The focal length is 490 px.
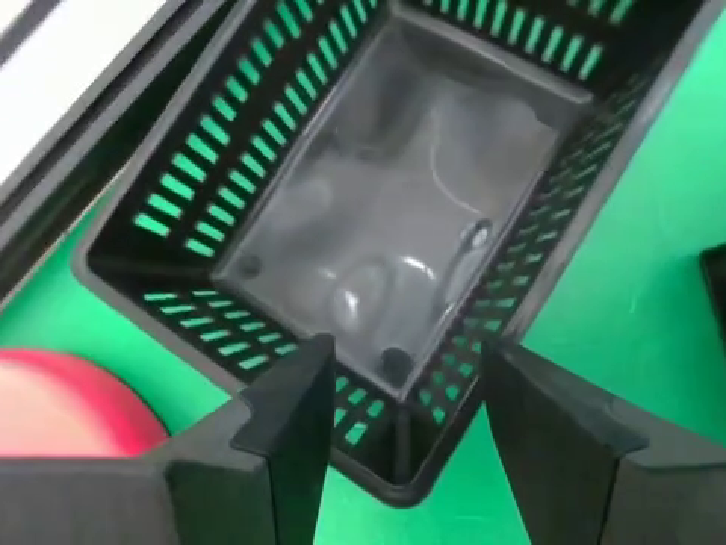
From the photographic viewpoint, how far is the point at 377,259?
0.564ft

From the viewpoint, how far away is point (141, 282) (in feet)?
0.47

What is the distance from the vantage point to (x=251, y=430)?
65mm

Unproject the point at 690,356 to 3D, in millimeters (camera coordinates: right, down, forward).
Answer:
(104, 27, 154)

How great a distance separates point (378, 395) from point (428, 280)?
0.138 ft

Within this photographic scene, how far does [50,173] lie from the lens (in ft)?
0.59

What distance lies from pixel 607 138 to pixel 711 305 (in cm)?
7.2

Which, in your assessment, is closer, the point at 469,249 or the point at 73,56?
the point at 469,249

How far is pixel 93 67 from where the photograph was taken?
0.603 ft

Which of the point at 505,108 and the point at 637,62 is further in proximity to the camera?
the point at 505,108

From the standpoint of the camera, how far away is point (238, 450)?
60 millimetres

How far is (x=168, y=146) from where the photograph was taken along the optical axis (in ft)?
0.44

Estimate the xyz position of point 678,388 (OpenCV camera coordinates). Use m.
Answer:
(0.100, 0.037, 0.153)

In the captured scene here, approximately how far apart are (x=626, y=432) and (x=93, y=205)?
196mm

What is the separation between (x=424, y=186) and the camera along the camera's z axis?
0.570ft

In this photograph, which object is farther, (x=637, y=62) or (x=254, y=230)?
(x=254, y=230)

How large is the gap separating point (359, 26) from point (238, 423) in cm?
15.8
